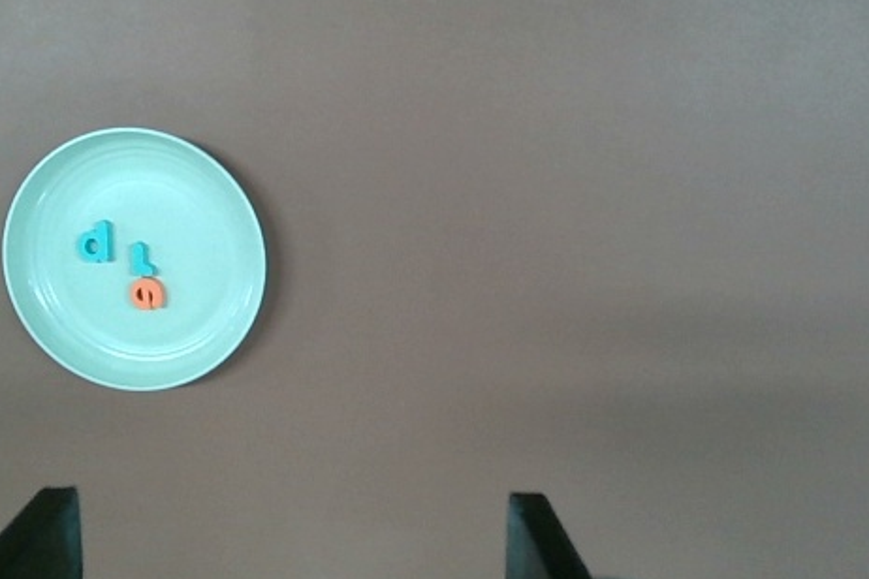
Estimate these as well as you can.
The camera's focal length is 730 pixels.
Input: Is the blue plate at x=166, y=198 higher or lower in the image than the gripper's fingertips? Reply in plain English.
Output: The blue plate at x=166, y=198 is higher in the image.
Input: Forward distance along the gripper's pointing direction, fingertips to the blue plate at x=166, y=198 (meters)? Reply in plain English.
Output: The approach depth from the fingertips to the blue plate at x=166, y=198 is about 0.398 m.
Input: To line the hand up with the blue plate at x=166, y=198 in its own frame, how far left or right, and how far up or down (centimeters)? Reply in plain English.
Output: To center the blue plate at x=166, y=198 on the tool axis, the gripper moves 12.4 cm left and 4.9 cm up.
